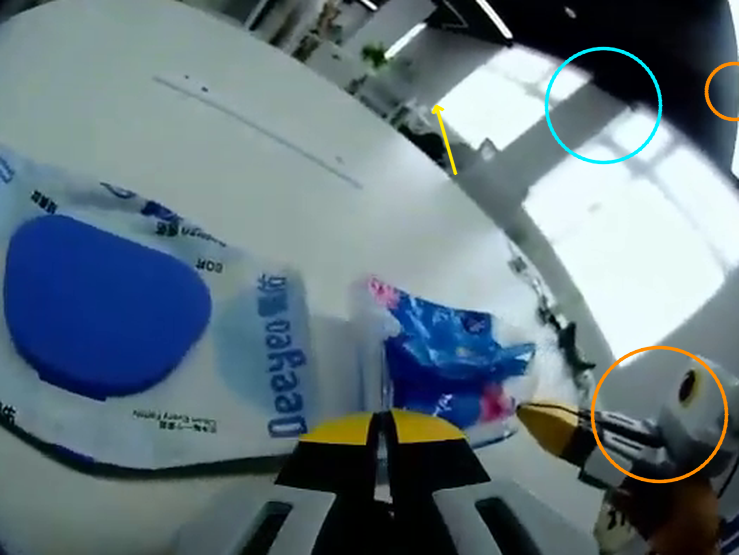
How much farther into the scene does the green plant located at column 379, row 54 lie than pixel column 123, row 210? Roughly 2.57 m
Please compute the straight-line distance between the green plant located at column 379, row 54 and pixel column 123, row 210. Roughly 3.58 m
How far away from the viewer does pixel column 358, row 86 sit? Roughly 2.60 m
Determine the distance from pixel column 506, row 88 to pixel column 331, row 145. Roughly 3.59 m
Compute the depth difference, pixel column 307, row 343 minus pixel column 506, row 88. Roughly -2.65 m
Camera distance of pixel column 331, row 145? Roughly 0.39 m
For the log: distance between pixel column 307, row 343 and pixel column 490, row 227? Roughly 0.99 m
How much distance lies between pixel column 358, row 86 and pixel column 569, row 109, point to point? Roughly 2.15 m
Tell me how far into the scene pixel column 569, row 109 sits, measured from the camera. Roughly 2.12 m
